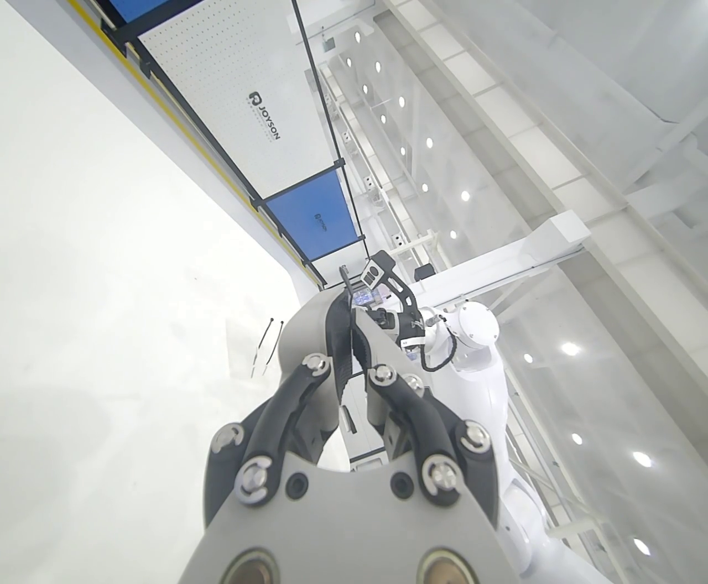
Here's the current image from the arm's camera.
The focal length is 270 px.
Who's farther from the camera here, the point at <287, 144> or the point at <602, 355>? Answer in a sentence. Answer: Looking at the point at <287, 144> and the point at <602, 355>, the one further back is the point at <602, 355>.
Compute the depth of the point at <562, 450> in camera coordinates. Give it in m. No need to be exact. Answer in a sentence. Answer: Along the camera's viewing axis, the point at <562, 450> is 3.6 m out.
Give the 3D distance separating the point at <287, 144> and the point at <214, 54>. Give it in m. No need to be exact. Answer in a sentence. Answer: A straight line from the point at <287, 144> to the point at <214, 54> would be 0.8 m long.
Need the farther of the point at <285, 421> and the point at <214, 54> from the camera. Answer in a sentence. Answer: Of the two, the point at <285, 421> and the point at <214, 54>, the farther is the point at <214, 54>.
How far does the camera sit from the point at <209, 68>? Give it in m. No need to be exact. Answer in a sentence. Answer: From the lens, the point at <209, 68> is about 1.6 m away.
Does the point at <295, 418> lie beyond 0.14 m of the camera? True or false? Answer: false
